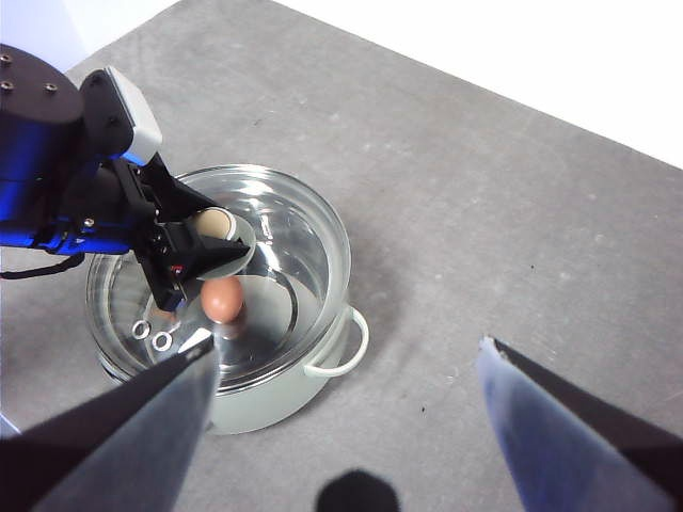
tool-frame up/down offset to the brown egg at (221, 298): down: 141 mm
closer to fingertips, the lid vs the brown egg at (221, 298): the brown egg
